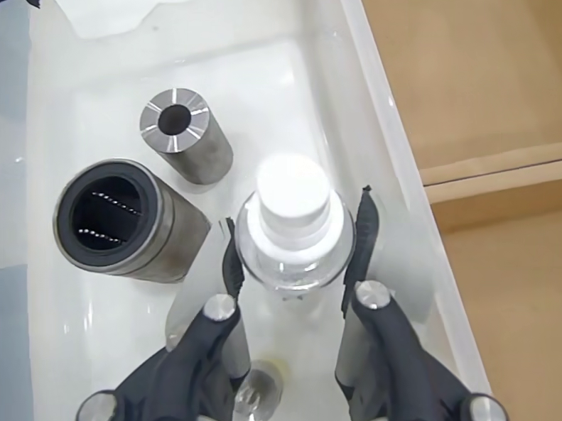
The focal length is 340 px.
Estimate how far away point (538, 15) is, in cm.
23.4
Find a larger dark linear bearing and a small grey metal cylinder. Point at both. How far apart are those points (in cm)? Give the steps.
Larger dark linear bearing: at (121, 219), depth ≈ 17.8 cm
Small grey metal cylinder: at (178, 123), depth ≈ 18.1 cm
Gap in the image plane ≈ 5.9 cm
Depth gap = 18.1 − 17.8 = 0.3 cm
Total distance = √(gap in the image plane² + depth gap²) = √(5.9² + 0.3²) = 5.9 cm
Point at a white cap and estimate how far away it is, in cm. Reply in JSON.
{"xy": [298, 214], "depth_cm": 8.6}
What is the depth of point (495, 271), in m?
0.194
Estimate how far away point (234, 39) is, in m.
0.236
